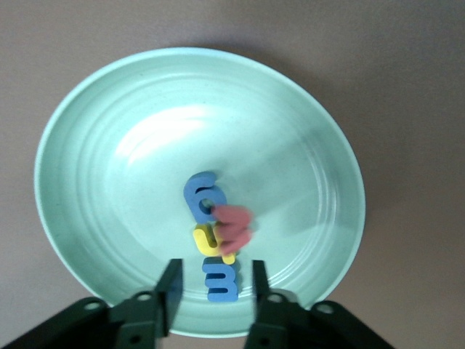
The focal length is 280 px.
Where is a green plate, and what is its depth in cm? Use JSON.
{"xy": [165, 115], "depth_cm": 16.9}
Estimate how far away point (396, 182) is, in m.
0.179
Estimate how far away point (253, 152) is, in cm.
17.4
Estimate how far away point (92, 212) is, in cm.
19.8
